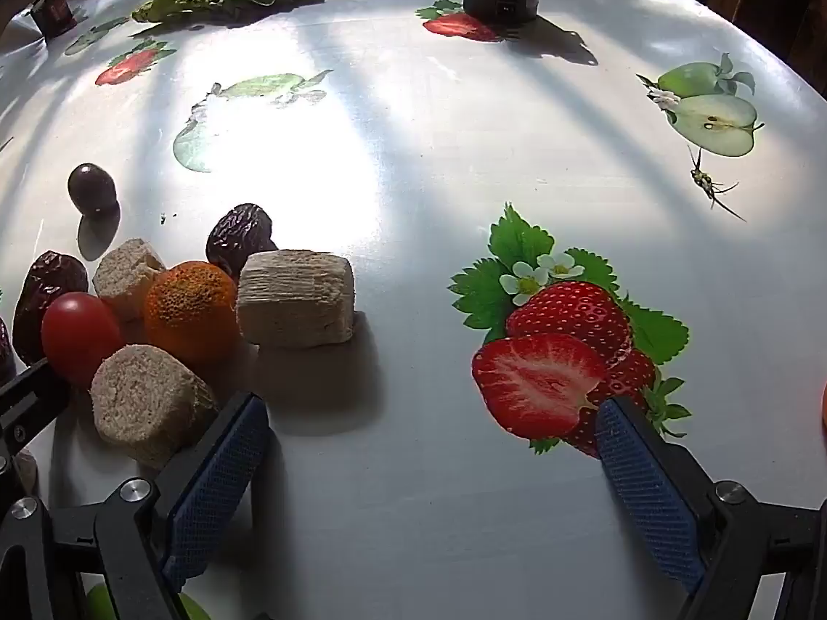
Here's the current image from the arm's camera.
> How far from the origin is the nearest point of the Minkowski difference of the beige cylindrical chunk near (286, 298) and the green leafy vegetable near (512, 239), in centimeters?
5.2 centimeters
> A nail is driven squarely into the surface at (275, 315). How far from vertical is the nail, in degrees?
66 degrees
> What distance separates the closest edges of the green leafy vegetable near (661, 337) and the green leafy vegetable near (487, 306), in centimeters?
3.7 centimeters
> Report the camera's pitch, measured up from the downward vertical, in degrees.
32 degrees
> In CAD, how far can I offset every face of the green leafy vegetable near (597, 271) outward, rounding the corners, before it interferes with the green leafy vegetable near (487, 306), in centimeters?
2.5 centimeters
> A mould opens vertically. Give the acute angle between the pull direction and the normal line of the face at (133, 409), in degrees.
1 degree
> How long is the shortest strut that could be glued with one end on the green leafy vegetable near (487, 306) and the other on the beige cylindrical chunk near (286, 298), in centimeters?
3.2 centimeters
